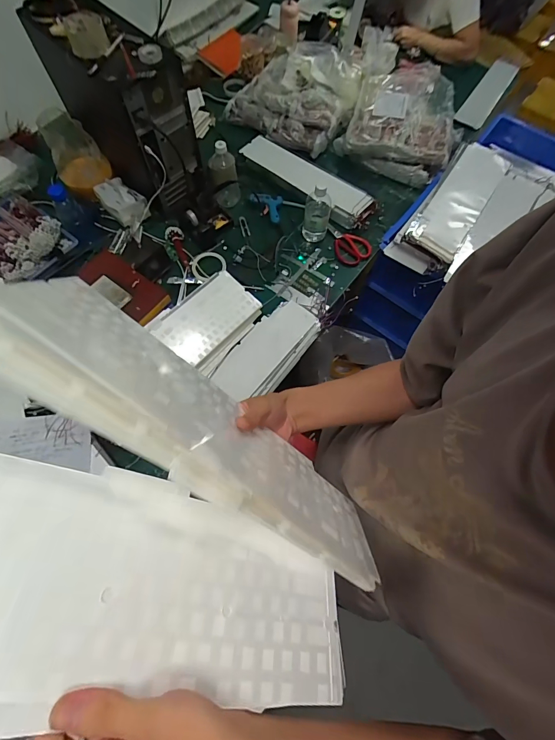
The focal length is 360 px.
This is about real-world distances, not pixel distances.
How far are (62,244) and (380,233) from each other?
92.9cm

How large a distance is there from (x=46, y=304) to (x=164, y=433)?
15.3cm

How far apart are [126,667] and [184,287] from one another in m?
0.878

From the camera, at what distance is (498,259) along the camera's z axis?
0.312m

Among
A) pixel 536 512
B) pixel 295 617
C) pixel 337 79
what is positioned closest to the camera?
pixel 536 512

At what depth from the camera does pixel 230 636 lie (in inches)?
11.20

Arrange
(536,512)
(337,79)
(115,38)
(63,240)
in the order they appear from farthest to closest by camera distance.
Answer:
(337,79)
(63,240)
(115,38)
(536,512)

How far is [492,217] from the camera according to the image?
969 millimetres

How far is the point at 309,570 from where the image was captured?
357mm

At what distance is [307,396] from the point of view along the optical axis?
48.1cm

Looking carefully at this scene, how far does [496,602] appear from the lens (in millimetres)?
232

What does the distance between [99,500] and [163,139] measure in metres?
0.892

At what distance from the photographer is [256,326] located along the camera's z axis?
0.914 m

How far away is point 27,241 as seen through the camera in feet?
3.052

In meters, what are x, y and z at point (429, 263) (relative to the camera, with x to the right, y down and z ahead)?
(0.393, -0.274, 0.916)

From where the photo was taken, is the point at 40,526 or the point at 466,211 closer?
the point at 40,526

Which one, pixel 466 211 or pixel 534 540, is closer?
pixel 534 540

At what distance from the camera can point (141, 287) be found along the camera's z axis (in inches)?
33.06

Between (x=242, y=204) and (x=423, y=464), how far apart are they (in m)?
0.994

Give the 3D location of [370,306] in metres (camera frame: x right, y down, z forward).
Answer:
(0.334, -0.229, 1.273)

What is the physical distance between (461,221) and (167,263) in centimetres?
79.2

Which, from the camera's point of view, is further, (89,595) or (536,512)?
(89,595)

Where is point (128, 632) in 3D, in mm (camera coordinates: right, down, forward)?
(-105, 184, 249)
